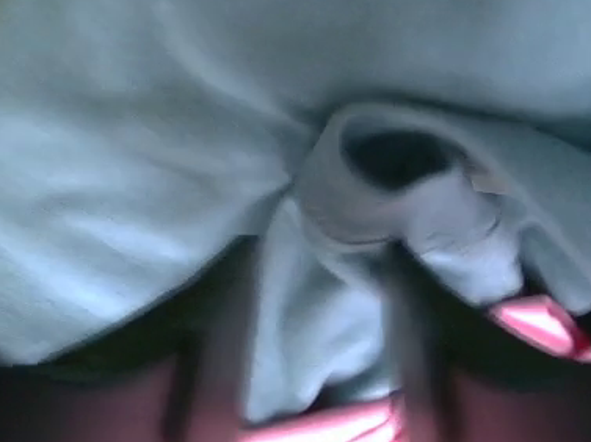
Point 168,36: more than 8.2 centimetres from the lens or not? Yep.
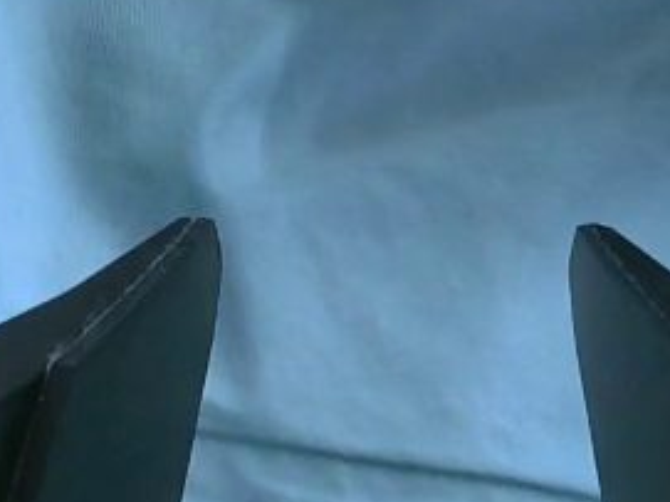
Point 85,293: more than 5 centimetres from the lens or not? Yep.
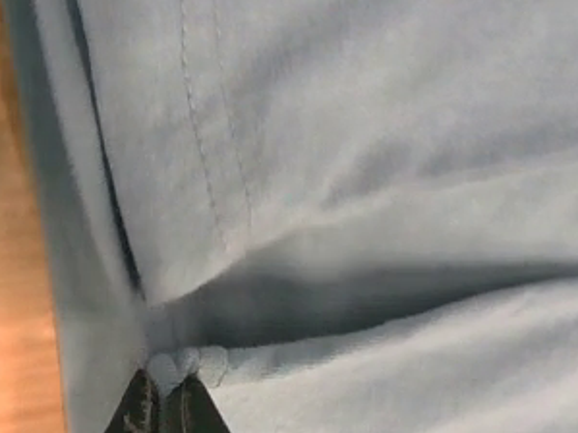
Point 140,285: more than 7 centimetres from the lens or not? Yep.
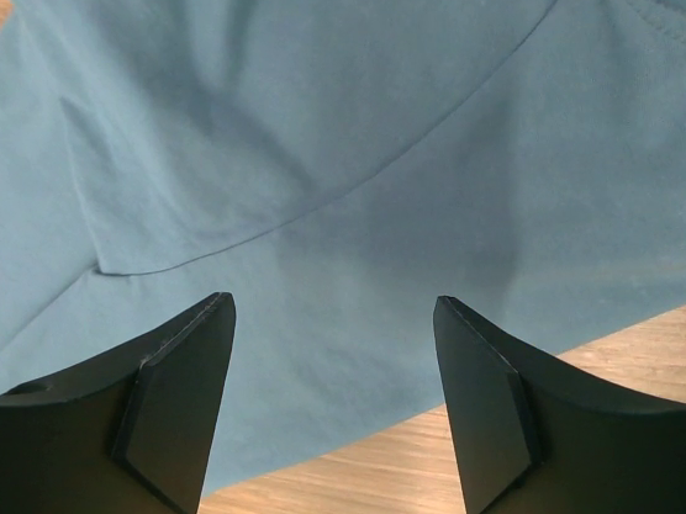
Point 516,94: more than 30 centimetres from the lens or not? Nope.
